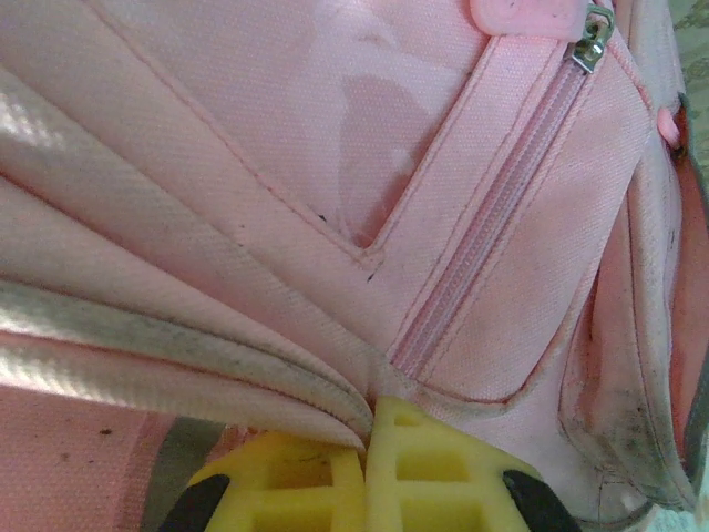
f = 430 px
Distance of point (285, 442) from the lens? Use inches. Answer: 2.8 inches
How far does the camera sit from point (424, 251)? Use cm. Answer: 11.1 centimeters
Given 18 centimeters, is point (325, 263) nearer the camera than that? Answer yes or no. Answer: yes
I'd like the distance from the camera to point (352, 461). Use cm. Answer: 6.7 centimeters
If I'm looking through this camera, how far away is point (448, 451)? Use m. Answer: 0.071 meters
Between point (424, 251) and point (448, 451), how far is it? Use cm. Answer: 5.3 centimeters
